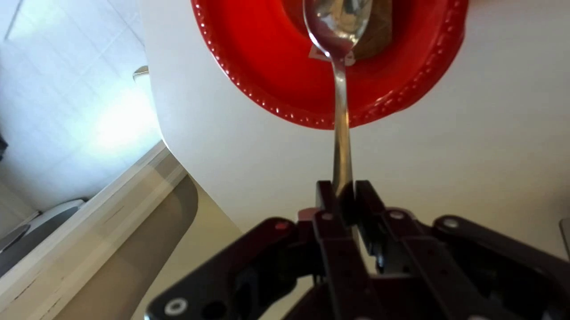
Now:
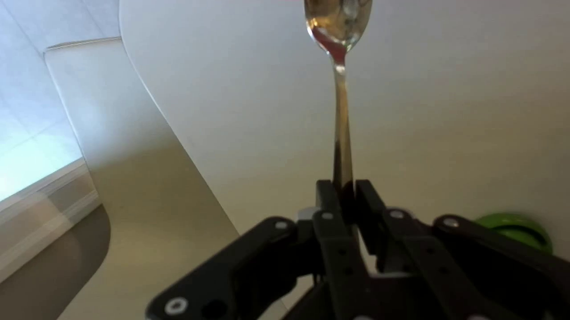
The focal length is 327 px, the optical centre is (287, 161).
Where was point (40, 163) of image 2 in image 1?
[151, 121]
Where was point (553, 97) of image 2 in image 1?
[448, 201]
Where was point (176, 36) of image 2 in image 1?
[193, 141]
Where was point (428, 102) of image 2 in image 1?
hidden
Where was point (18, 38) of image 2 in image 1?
[119, 23]
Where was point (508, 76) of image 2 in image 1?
[411, 185]
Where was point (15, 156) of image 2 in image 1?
[133, 116]
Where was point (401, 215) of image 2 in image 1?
on the gripper
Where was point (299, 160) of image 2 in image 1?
[282, 213]
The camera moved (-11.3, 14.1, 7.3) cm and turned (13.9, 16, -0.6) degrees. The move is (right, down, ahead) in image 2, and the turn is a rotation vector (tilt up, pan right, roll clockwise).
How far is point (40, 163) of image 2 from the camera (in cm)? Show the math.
Match in image 1: (151, 121)
Lens distortion: small
Corrected for the turn = (151, 121) rotated by (-13.9, -16, 0.6) degrees = (26, 199)
Shift in y = 199 - 163 = 36 px
Pixels from centre = 199 - 161 = 38 px
Depth = (focal length × move down - pixels from centre × move ahead) / shift = (327 × 14.1 - 38 × 7.3) / 36 = (4610.7 - 277.4) / 36 = 4333.3 / 36 = 120.4 cm
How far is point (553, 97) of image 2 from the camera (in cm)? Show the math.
Match in image 1: (448, 201)
Lens distortion: small
Corrected for the turn = (448, 201) rotated by (-13.9, -16, 0.6) degrees = (351, 280)
Shift in x = 351 - 553 = -202 px
Pixels from centre = 351 - 287 = 64 px
Depth = (focal length × move right - pixels from centre × move ahead) / shift = (327 × (-11.3) - 64 × 7.3) / (-202) = (-3695.1 - 467.2) / (-202) = -4162.3 / (-202) = 20.6 cm
